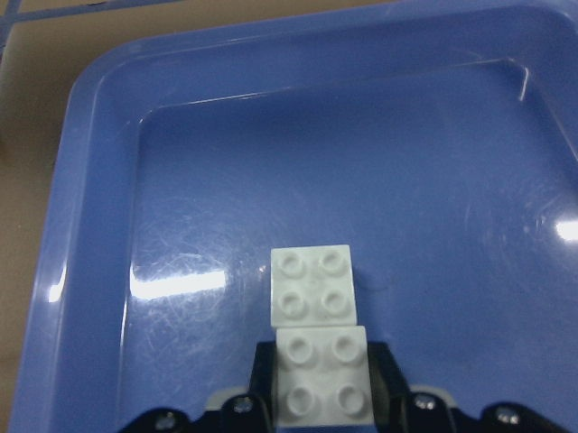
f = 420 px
| tool-frame move to the block near [312, 277] (centimetres) | left 0.4; up 3.3; forward 0.7 |
